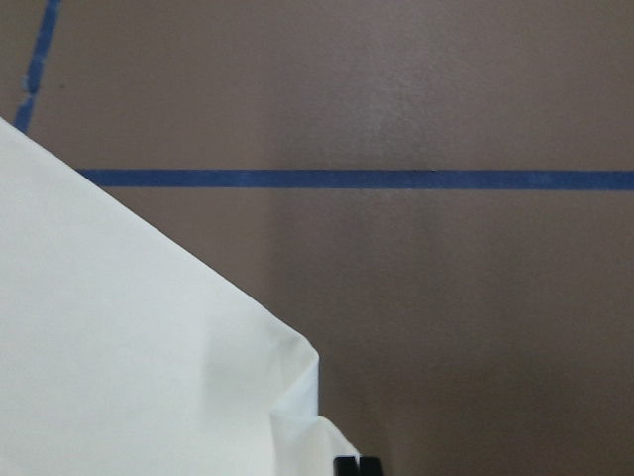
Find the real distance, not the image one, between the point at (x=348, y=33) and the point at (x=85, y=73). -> approximately 154 millimetres
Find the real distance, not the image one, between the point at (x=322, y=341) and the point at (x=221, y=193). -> approximately 91 millimetres
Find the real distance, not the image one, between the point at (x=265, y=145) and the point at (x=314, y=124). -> approximately 28 millimetres
